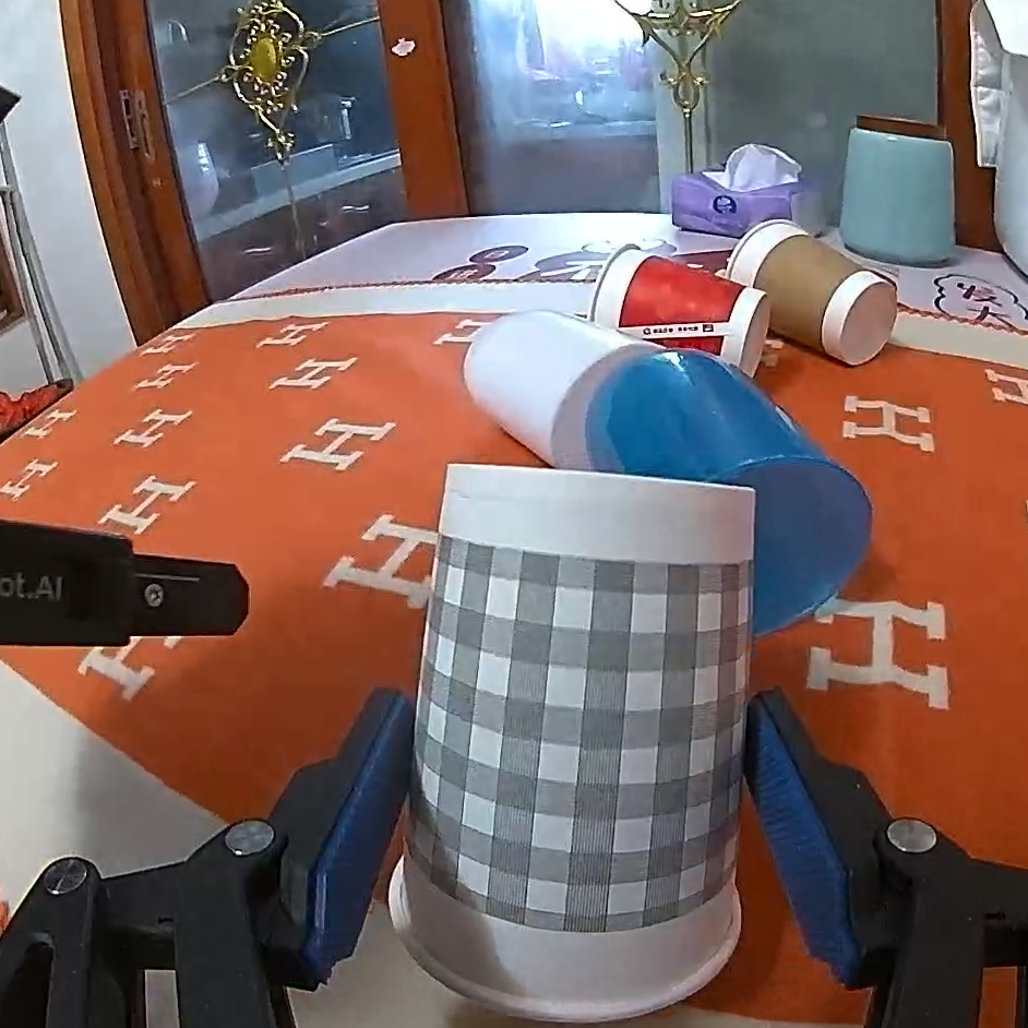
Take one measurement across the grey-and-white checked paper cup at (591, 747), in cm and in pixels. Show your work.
True size: about 5.3 cm
Edges: (415, 729), (743, 764)
Size in the image = sqrt((743 - 415)^2 + (764 - 729)^2) = 330 px
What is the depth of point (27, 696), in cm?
20.3
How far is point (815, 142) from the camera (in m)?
0.66
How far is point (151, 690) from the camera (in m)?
0.20
